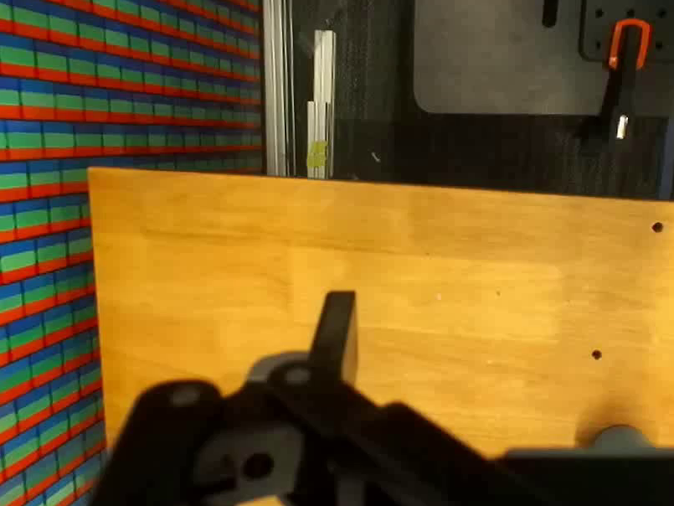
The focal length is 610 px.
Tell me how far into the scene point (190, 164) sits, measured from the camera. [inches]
37.5
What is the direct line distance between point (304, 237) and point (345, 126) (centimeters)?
79.2
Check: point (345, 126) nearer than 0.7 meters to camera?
No
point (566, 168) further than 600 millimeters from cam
Yes
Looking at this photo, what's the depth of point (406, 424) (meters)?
0.091
